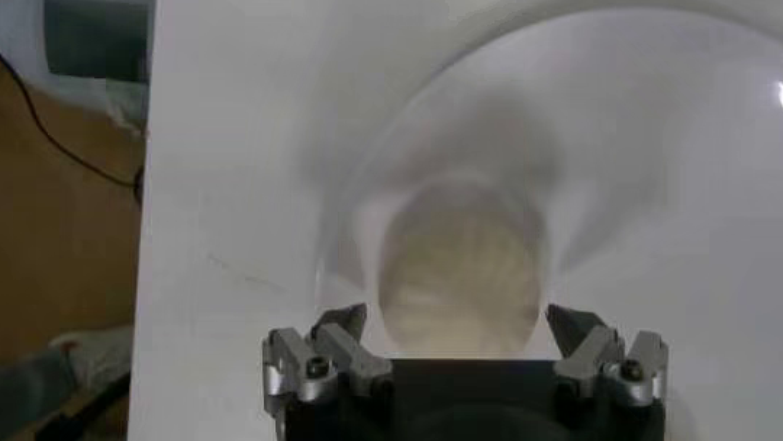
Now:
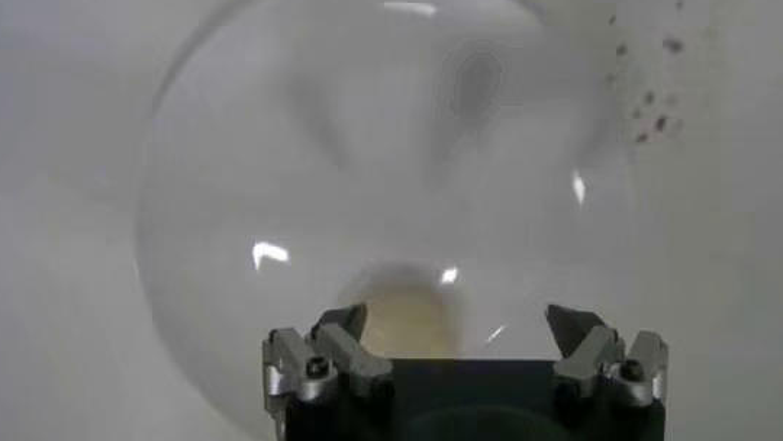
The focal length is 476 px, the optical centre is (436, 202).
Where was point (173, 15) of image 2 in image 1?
[353, 85]
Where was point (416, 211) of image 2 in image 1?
[634, 306]
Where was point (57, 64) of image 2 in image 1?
[233, 146]
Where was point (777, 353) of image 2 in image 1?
out of view
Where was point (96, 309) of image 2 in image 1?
[266, 418]
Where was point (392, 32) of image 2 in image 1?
[609, 92]
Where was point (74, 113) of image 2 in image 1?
[249, 199]
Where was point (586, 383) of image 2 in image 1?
on the gripper
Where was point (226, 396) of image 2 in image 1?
out of view
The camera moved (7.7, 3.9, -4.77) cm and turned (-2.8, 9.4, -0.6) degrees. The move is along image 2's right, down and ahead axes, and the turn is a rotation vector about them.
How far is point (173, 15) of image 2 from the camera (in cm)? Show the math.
Match in image 1: (353, 85)
Lens distortion: small
Corrected for the turn = (353, 85) rotated by (2.8, -9.4, 0.6) degrees = (269, 53)
Shift in x = 269 - 173 = 96 px
Pixels from centre = 269 - 436 = -167 px
Depth = (focal length × move right - pixels from centre × move ahead) / shift = (476 × 7.7 - (-167) × (-4.77)) / 96 = (3665.2 - 796.59) / 96 = 2868.61 / 96 = 29.9 cm
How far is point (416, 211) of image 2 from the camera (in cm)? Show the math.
Match in image 1: (634, 306)
Lens distortion: small
Corrected for the turn = (634, 306) rotated by (2.8, -9.4, 0.6) degrees = (545, 279)
Shift in x = 545 - 416 = 129 px
Pixels from centre = 545 - 436 = 109 px
Depth = (focal length × move right - pixels from centre × move ahead) / shift = (476 × 7.7 - 109 × (-4.77)) / 129 = (3665.2 - (-519.93)) / 129 = 4185.13 / 129 = 32.4 cm
